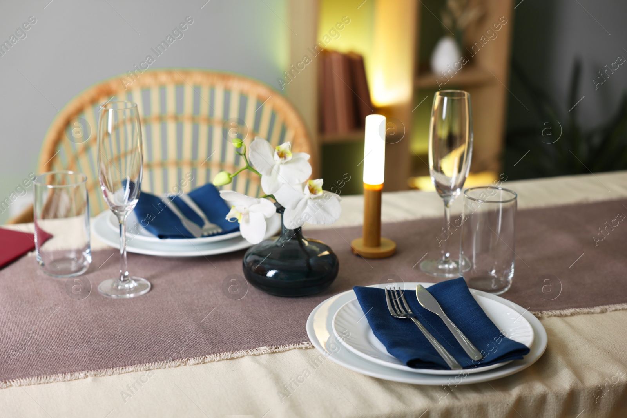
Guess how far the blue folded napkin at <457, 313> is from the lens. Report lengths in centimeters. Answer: 101.2 cm or so.
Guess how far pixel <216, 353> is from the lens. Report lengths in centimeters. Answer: 96.8 cm or so.
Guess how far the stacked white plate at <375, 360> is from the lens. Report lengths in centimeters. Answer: 91.4 cm or so.
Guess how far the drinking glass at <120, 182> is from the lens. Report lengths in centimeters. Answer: 106.6 cm or so.
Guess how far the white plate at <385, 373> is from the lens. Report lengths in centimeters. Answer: 90.7 cm or so.
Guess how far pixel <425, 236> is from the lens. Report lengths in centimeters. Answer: 133.4 cm or so.
